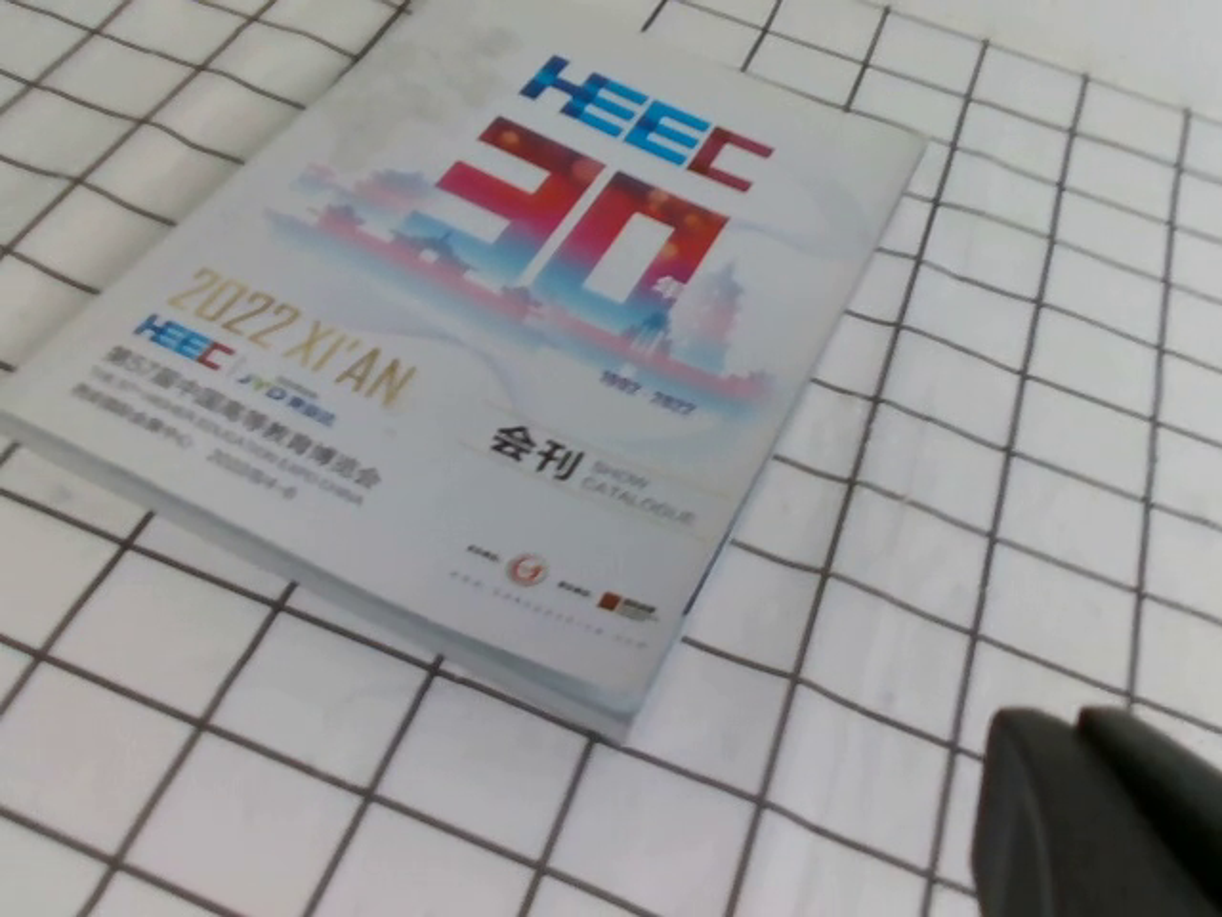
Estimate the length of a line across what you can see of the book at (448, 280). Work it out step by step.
Real size ≈ 21.7 cm
Opposite edges: (237, 174), (772, 444)
Size in the image = √((772 − 237)² + (444 − 174)²) = 599 px
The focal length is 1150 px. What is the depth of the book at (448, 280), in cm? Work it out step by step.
Distance from the camera = focal length × real size / size in the image = 1150 × 21.7 / 599 = 41.7 cm
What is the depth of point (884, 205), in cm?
47.6
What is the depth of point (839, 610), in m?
0.366
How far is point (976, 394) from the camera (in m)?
0.427
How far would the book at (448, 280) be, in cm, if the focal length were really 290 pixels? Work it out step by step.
Distance from the camera = focal length × real size / size in the image = 290 × 21.7 / 599 = 10.5 cm
